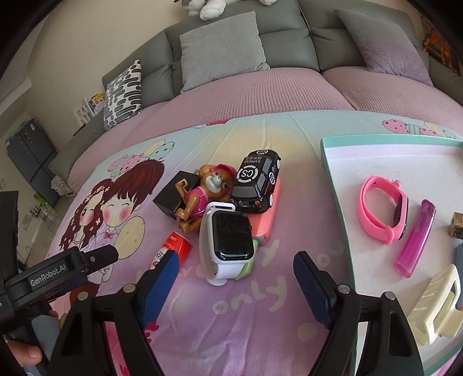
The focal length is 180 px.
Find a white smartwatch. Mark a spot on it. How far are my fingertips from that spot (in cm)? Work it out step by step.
Where the fingertips would meet: pixel (236, 253), depth ≈ 12.9 cm
White smartwatch: pixel (225, 238), depth ≈ 11.8 cm
Ahead = object depth - fingertip depth = 11.8 - 12.9 = -1.1 cm
Right of the fingertips ≈ -0.7 cm
Down from the fingertips ≈ -1.4 cm
Straight-line distance = √(ahead² + right² + down²) = √((-1.1)² + (-0.7)² + (-1.4)²) = 1.9 cm
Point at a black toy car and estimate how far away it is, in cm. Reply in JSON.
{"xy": [257, 173], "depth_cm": 13.5}
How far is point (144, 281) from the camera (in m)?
0.074
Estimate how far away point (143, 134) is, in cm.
47.9
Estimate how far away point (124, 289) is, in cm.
6.6
